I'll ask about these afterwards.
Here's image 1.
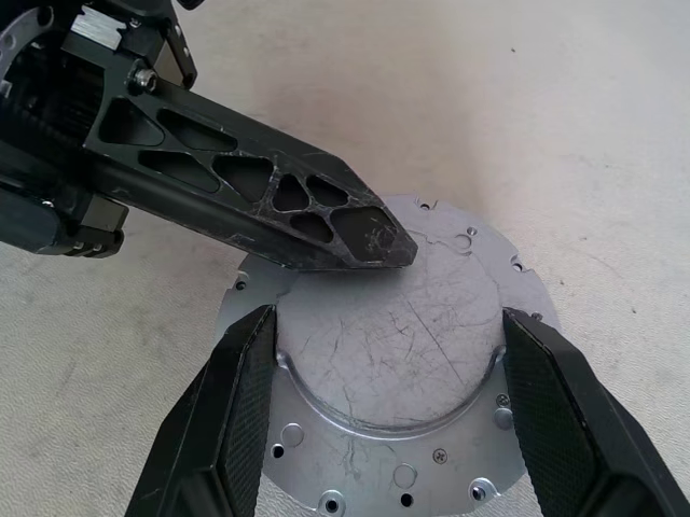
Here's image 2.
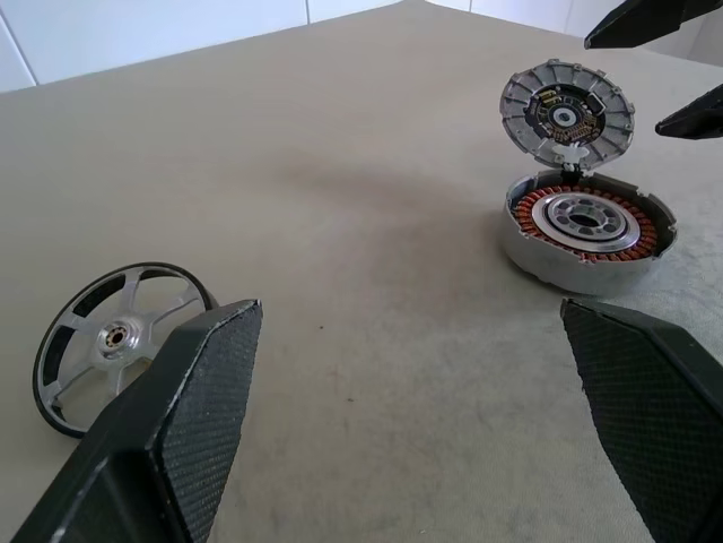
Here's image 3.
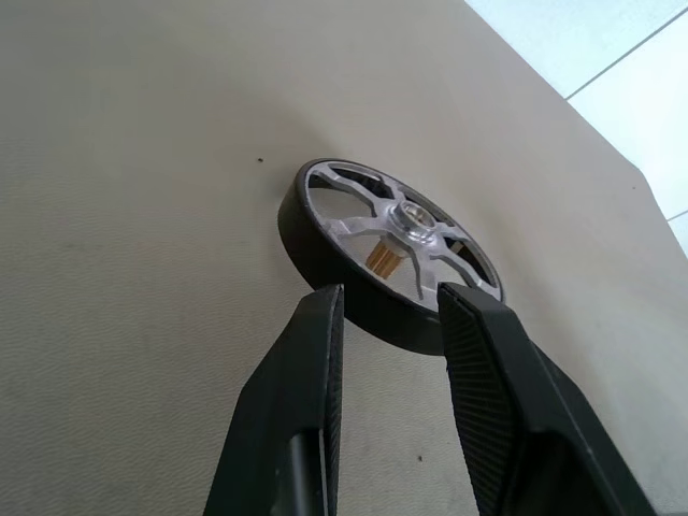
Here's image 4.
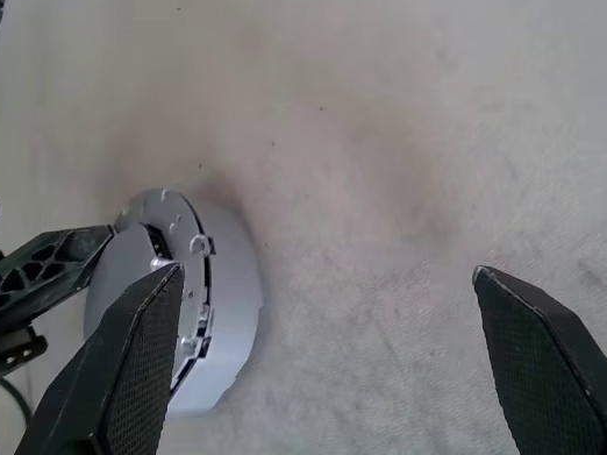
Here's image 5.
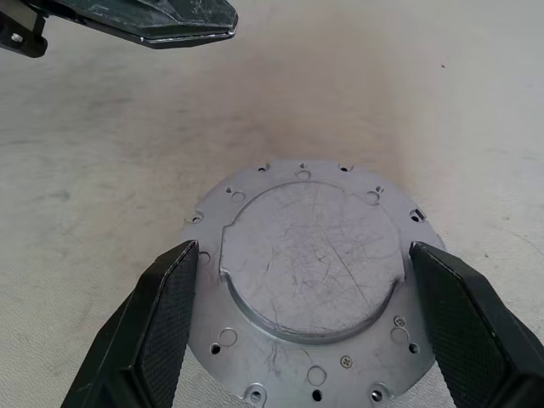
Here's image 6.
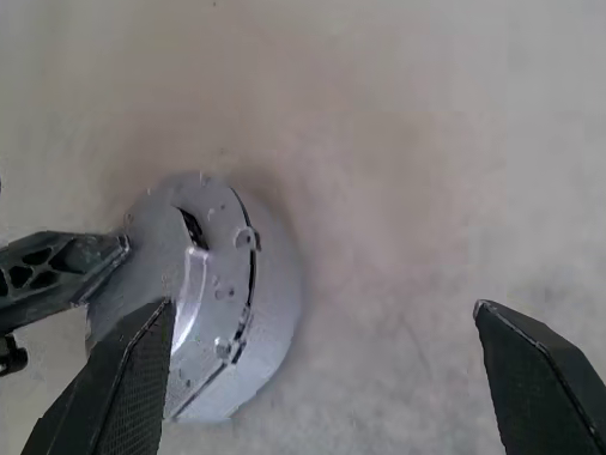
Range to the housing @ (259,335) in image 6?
158 mm.
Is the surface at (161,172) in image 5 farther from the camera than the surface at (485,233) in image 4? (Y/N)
Y.
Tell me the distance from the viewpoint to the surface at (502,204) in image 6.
151 mm.
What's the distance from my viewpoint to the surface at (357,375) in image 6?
156 mm.
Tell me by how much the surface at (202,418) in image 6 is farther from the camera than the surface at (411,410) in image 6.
23 mm.
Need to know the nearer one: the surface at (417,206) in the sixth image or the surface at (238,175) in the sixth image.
The surface at (417,206) in the sixth image.
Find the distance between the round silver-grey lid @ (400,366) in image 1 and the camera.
95 mm.
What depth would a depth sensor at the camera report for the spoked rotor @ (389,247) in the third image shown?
163 mm.
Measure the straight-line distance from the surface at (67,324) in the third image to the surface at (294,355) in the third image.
85 mm.
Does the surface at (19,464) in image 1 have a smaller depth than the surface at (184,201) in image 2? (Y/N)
Y.
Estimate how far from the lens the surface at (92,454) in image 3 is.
104 mm.
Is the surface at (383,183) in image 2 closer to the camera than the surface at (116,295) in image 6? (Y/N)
N.
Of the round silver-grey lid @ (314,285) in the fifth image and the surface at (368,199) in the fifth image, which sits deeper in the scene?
The surface at (368,199) in the fifth image.
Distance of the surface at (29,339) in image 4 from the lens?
192 mm.
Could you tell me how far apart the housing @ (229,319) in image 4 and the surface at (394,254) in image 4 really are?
65 mm.
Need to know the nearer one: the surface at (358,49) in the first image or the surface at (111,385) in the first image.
The surface at (111,385) in the first image.
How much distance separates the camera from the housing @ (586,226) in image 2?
257 mm.
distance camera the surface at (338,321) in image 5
87 mm.
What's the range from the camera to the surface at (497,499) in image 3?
63 mm.
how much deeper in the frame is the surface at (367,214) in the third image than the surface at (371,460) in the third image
53 mm.
